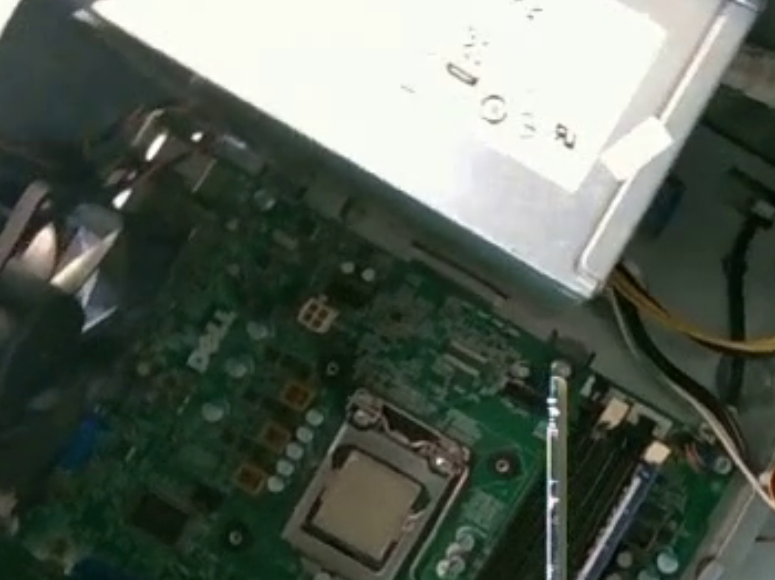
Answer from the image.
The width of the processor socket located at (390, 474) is 49 mm.
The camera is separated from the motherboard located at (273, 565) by 337 mm.
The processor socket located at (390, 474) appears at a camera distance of 333 mm.
